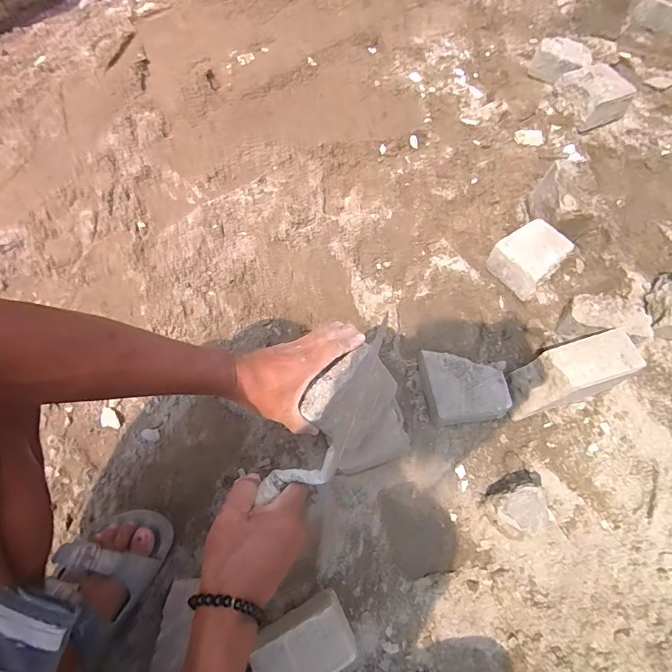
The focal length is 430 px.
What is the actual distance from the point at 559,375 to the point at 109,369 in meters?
0.515

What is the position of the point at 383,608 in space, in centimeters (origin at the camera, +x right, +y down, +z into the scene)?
(6.1, 34.7, 54.5)

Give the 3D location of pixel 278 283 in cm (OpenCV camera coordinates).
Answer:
(-9.7, -8.9, 72.6)

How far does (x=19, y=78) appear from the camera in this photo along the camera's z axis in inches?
34.91

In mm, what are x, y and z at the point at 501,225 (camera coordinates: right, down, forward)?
(298, -199, 771)

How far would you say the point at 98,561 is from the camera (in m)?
0.535

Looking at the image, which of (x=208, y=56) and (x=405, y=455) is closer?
(x=405, y=455)

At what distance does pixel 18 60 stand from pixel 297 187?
667 mm

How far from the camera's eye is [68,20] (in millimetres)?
942

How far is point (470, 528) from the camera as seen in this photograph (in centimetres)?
57.3

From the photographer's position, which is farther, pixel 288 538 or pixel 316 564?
pixel 316 564

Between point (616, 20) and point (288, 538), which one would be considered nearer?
point (288, 538)

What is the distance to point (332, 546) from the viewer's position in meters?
0.573

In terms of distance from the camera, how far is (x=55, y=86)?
87.9 centimetres

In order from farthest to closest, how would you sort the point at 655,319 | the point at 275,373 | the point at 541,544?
the point at 655,319 → the point at 541,544 → the point at 275,373

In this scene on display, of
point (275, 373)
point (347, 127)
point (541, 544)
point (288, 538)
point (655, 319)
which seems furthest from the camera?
point (347, 127)

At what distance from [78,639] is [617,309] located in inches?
31.23

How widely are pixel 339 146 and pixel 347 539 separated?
679 mm

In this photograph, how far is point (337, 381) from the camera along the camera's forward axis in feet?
1.536

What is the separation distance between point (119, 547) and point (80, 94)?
86.7cm

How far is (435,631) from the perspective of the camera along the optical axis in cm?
53.4

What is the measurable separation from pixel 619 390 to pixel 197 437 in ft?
2.028

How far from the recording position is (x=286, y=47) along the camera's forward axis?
913mm
